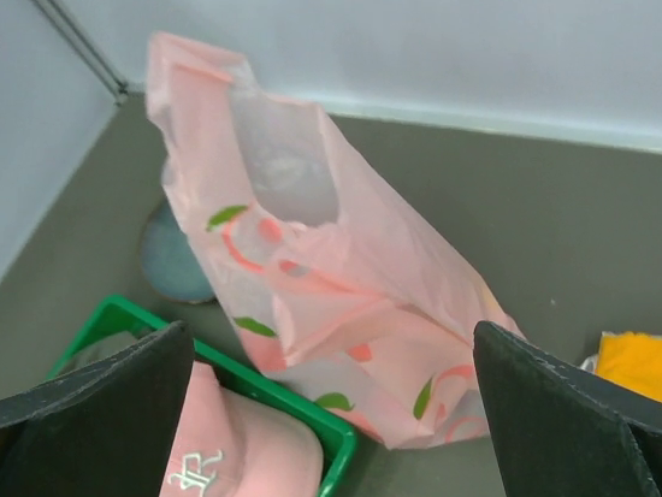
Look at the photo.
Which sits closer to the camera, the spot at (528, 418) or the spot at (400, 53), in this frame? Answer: the spot at (528, 418)
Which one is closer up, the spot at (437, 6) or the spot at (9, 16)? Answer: the spot at (437, 6)
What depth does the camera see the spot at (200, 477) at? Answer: around 16 inches
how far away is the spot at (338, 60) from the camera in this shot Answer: around 27 inches
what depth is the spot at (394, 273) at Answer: around 12 inches
